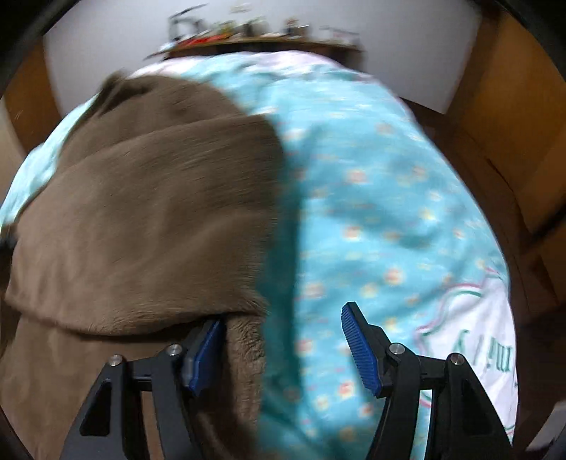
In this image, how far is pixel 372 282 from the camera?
0.464ft

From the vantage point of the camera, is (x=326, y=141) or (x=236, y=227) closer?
(x=236, y=227)

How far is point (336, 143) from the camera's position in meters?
0.162

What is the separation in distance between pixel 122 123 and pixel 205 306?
0.772ft

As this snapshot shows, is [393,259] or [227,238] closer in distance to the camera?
[227,238]

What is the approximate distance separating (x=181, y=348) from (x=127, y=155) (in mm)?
144

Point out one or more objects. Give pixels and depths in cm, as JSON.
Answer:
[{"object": "garment", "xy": [141, 212], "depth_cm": 10.9}, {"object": "bed cover", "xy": [382, 212], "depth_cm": 15.0}]

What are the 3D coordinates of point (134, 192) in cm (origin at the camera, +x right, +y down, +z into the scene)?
(-9.9, -3.8, 11.4)

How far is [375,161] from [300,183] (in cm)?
6.5

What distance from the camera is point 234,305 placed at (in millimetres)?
92

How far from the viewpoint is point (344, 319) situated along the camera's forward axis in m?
0.109

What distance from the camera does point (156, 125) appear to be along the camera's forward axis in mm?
158

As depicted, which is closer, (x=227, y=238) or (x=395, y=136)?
(x=227, y=238)

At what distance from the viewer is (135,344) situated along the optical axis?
91 mm

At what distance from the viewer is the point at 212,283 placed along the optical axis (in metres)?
0.092

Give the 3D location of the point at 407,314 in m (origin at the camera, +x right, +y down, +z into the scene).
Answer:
(0.084, 0.044, 0.132)

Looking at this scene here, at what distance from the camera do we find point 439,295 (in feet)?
0.433

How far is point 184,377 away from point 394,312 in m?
0.131
